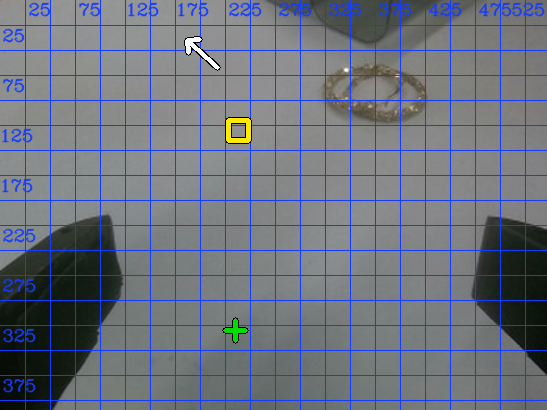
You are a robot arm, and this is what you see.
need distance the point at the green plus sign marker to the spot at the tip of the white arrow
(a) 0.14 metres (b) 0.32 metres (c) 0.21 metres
(c) 0.21 metres
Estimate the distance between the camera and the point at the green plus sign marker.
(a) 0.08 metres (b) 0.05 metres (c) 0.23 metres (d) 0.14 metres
(d) 0.14 metres
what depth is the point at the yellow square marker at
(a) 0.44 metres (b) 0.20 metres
(b) 0.20 metres
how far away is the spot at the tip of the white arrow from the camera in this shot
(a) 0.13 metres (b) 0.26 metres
(b) 0.26 metres
